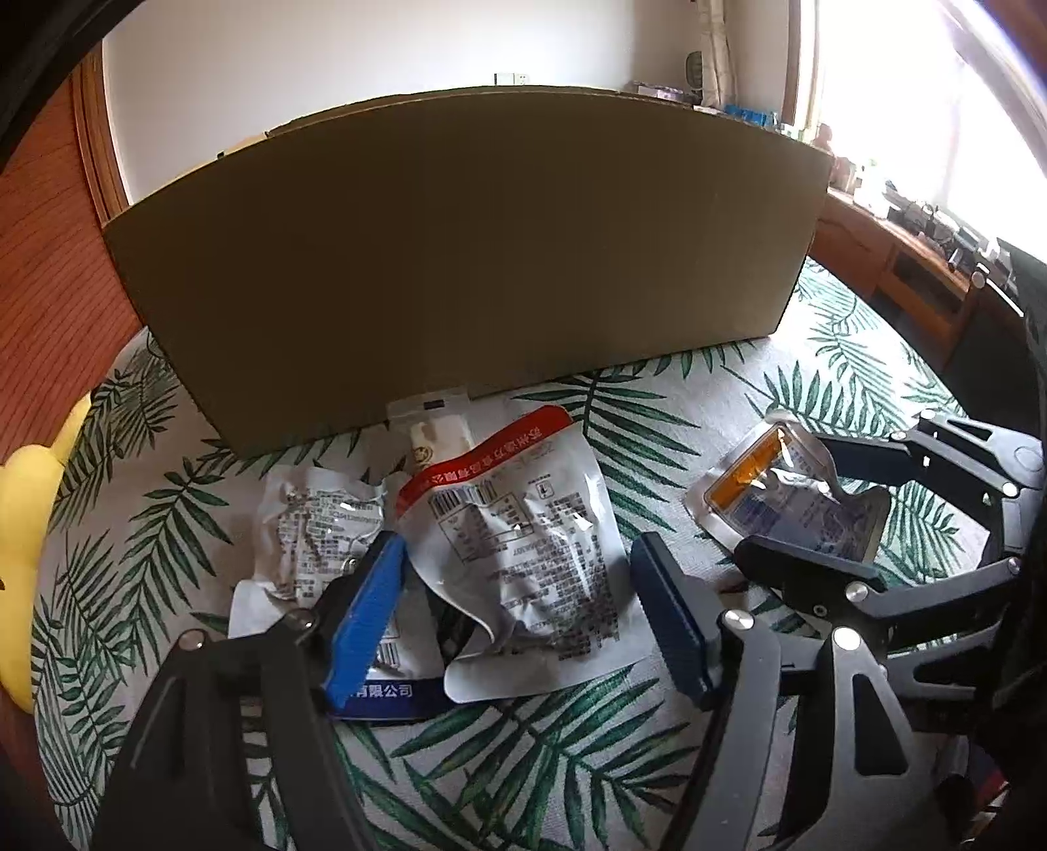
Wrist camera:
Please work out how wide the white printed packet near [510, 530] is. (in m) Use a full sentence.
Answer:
A grasp on the white printed packet near [510, 530] requires a jaw opening of about 0.056 metres.
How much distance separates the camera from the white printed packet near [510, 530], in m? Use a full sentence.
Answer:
From the lens, the white printed packet near [510, 530] is about 0.109 metres away.
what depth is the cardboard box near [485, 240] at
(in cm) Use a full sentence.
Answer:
The cardboard box near [485, 240] is at a depth of 11.6 centimetres.
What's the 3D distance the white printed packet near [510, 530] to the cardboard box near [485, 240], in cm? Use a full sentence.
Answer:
The distance from the white printed packet near [510, 530] to the cardboard box near [485, 240] is 8.8 centimetres.
